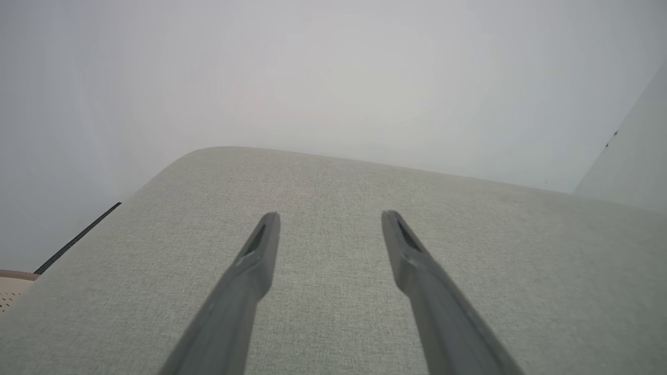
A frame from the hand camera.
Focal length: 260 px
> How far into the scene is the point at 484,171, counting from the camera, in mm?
701 mm.
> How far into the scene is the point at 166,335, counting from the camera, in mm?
188 mm.
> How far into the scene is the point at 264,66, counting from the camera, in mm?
569 mm.
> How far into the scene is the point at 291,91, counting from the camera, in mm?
595 mm.
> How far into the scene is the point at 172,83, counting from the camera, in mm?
589 mm.
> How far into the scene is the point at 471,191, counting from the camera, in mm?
426 mm.
